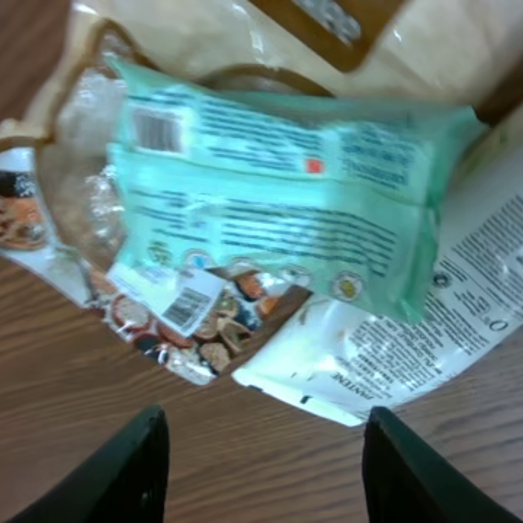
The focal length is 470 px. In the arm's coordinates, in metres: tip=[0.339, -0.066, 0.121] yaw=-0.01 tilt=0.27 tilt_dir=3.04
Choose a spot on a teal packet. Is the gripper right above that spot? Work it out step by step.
Teal packet: at (288, 183)
Where the gripper would land: (323, 277)
Offset right in the picture ~ -0.012 m
Offset up in the picture ~ 0.032 m
Picture right, in the arm's axes = (cos(yaw), sin(yaw)) = (cos(-0.01), sin(-0.01)) = (1.000, -0.010)
Picture up, in the arm's axes = (-sin(yaw), cos(yaw)) = (0.010, 1.000)
Move = offset right * picture right + offset up * picture up = -0.012 * (1.000, -0.010) + 0.032 * (0.010, 1.000) = (-0.012, 0.032) m
Goal = tip + move = (0.339, -0.066) + (-0.012, 0.032) = (0.327, -0.034) m
Distance to move = sqrt((-0.012)**2 + 0.032**2) = 0.034 m
Lined up (within 0.02 m)? 0.034 >= 0.02, so no
